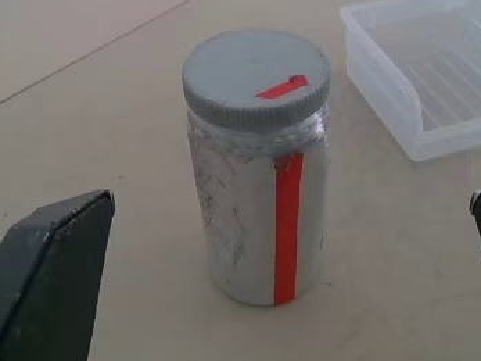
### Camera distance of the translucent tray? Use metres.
0.340

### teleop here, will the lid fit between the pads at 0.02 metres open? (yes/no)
no

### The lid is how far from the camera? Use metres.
0.174

